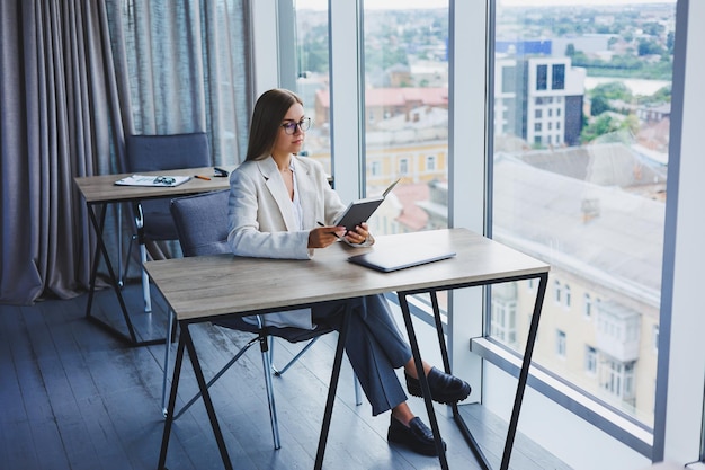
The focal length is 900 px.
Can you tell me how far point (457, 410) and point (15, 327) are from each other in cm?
243

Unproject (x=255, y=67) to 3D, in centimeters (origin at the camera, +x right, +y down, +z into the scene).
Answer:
(-59, -101, 543)

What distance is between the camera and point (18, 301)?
195 inches

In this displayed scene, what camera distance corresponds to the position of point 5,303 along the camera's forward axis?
4.96 metres

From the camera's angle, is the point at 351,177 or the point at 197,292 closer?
the point at 197,292

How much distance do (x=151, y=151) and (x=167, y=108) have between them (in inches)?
17.1

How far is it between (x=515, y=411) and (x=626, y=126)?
3.06ft

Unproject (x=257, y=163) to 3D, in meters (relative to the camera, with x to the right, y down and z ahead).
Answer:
(-0.33, -0.25, 3.11)

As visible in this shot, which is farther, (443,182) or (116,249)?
(116,249)

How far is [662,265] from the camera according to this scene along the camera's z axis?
8.38 ft

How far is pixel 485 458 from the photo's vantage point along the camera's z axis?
303 centimetres

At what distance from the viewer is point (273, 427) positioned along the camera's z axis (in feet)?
10.2

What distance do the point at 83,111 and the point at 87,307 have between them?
1.12m

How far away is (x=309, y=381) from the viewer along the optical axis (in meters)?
3.72

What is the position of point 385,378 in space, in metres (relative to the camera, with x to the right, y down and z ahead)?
(0.11, 0.48, 3.00)

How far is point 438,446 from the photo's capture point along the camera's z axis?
8.95 feet

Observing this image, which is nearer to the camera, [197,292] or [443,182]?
[197,292]

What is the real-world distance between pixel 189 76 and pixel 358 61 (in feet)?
4.20

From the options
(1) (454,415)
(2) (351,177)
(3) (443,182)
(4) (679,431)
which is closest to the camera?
(4) (679,431)

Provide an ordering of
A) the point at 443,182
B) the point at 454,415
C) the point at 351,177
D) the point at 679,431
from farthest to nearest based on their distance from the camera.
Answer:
1. the point at 351,177
2. the point at 443,182
3. the point at 454,415
4. the point at 679,431

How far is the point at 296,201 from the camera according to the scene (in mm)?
3193

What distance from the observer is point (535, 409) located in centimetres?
320

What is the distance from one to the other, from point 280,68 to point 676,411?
3.67 m
